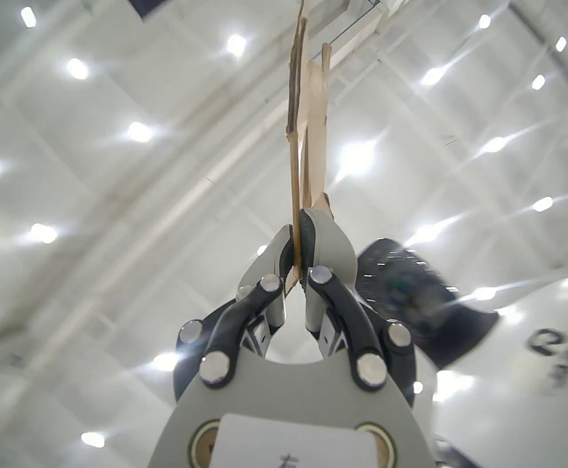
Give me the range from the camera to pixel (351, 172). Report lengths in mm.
3617 millimetres
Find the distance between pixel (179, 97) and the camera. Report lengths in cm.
298.7 centimetres
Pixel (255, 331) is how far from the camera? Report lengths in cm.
7.8 centimetres
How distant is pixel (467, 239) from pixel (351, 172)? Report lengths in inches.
89.8 inches
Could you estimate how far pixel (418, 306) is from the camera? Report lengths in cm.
38.7 centimetres
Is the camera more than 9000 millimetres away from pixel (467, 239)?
No
